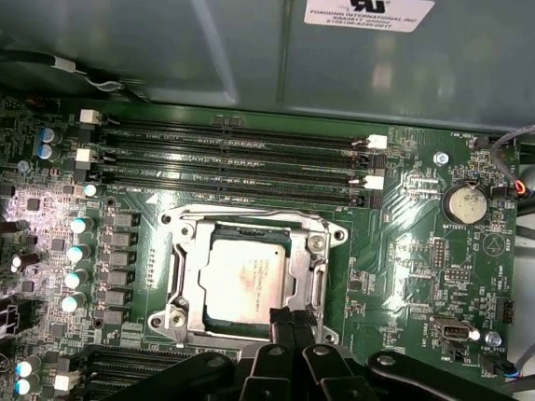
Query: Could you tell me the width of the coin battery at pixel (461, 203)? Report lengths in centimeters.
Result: Looks like 2.3 centimeters.
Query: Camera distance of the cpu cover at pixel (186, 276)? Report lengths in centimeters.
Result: Looks like 19.3 centimeters.
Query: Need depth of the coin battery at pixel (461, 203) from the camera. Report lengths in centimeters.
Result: 19.4 centimeters, roughly.
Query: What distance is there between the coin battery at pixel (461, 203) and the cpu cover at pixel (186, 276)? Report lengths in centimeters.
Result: Around 15.0 centimeters.
